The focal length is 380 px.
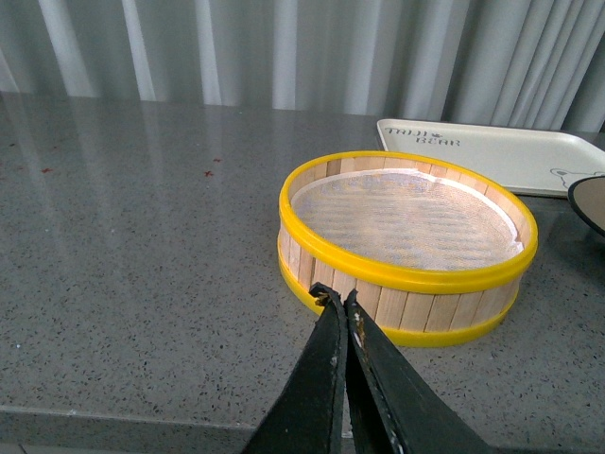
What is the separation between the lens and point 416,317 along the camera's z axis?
0.861 ft

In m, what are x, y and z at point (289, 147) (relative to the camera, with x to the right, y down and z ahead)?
(-0.019, -0.138, 0.611)

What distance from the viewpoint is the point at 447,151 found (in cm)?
65.7

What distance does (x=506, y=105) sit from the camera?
2.451ft

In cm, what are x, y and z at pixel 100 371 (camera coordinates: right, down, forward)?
(-13.3, 9.1, 24.7)

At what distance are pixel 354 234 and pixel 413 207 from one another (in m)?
0.09

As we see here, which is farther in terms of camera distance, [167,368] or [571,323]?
[571,323]

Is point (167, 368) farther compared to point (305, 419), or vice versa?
point (167, 368)

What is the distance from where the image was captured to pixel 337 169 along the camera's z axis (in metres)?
0.42

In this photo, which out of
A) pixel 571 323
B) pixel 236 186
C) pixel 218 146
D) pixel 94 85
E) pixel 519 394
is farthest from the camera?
pixel 94 85

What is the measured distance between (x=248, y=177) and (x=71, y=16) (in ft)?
1.77

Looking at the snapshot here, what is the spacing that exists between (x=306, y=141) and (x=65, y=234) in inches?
15.44

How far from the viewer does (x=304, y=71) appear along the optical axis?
2.448ft

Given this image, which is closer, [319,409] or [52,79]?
[319,409]

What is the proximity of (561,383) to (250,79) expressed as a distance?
723 millimetres

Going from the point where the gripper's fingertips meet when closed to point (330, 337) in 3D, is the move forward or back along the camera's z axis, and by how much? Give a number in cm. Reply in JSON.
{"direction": "back", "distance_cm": 2.1}

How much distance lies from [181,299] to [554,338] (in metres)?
0.30

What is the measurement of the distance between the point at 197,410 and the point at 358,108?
2.237 feet

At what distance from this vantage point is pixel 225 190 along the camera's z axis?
0.47 meters

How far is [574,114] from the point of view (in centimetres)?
79.8

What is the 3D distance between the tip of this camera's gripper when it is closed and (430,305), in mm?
176

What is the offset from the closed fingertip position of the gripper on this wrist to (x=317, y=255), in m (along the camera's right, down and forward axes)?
(0.002, -0.005, 0.170)

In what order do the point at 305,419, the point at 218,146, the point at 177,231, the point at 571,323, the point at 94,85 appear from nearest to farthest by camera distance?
the point at 305,419 < the point at 571,323 < the point at 177,231 < the point at 218,146 < the point at 94,85

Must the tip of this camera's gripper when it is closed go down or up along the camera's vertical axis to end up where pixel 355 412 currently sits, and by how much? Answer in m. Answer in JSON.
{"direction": "down", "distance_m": 0.018}

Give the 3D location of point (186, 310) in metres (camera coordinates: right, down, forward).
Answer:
(-0.090, 0.061, 0.296)

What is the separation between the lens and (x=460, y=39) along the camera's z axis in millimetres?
718

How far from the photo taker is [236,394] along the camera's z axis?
237mm
